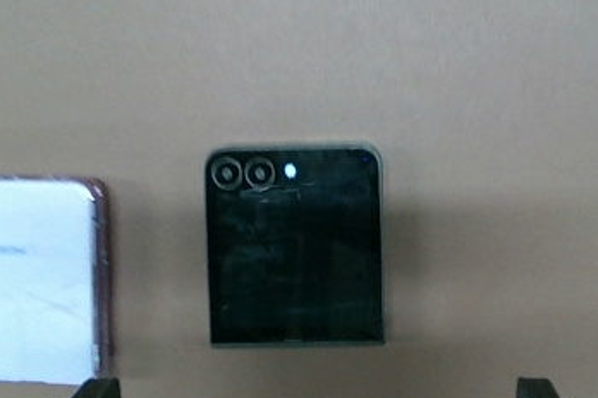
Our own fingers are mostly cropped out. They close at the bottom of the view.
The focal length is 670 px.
Q: how much left or right till im lined up with the black phone near (294, 246)
A: 1.6 centimetres to the left.
Q: How far ahead of the fingertips is the lilac phone near (4, 278), measured along the gripper's pointing direction?
1. 2.9 centimetres
2. 5.5 centimetres
3. 10.5 centimetres
A: 3
Q: Robot self-check: advance 7 centimetres in gripper direction; still short of the black phone near (294, 246)?
1. Yes
2. No
A: 1
Q: Would you say the lilac phone near (4, 278) is left or right of the gripper?
1. left
2. right
A: 1
Q: wrist view, fingers at the black phone near (294, 246), up or down?
1. up
2. down
A: 1
